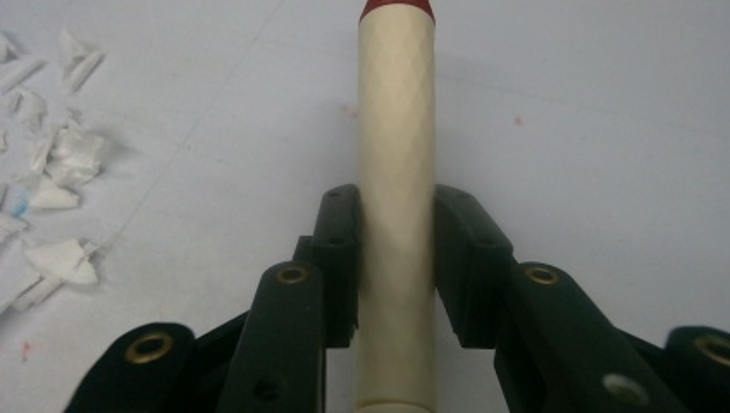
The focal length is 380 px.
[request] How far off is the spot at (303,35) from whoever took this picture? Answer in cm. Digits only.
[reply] 19.4
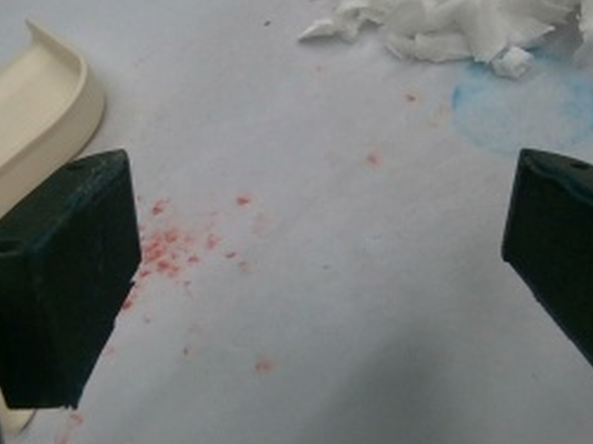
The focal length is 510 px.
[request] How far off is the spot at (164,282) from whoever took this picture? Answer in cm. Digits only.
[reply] 16.6
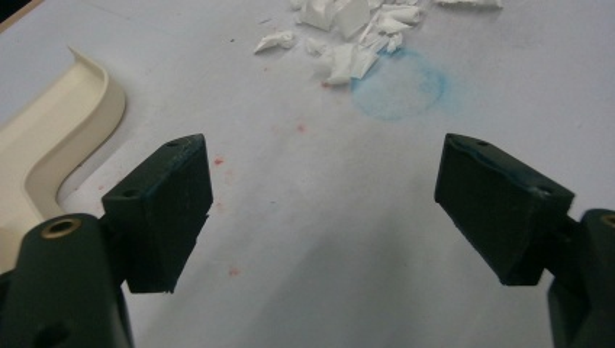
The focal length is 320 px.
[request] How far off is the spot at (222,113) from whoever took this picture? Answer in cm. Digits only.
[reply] 17.8
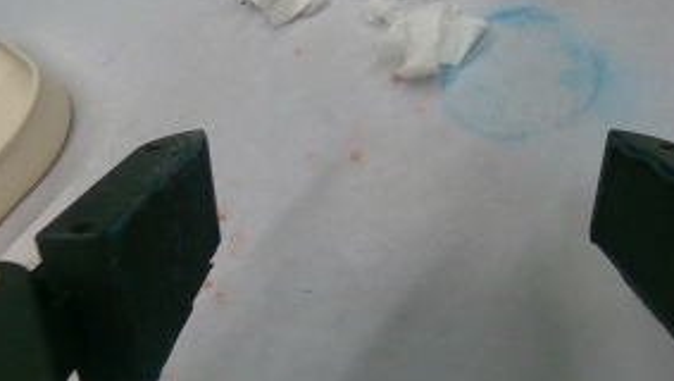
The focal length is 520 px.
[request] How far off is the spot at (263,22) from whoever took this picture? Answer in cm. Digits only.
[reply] 20.0
